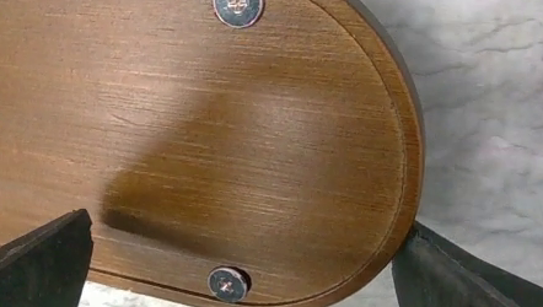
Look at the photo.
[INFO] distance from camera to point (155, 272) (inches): 6.3
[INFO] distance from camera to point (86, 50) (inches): 5.3
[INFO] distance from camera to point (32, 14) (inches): 5.3
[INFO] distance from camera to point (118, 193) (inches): 5.9
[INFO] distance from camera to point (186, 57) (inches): 5.1
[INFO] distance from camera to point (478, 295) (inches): 3.5
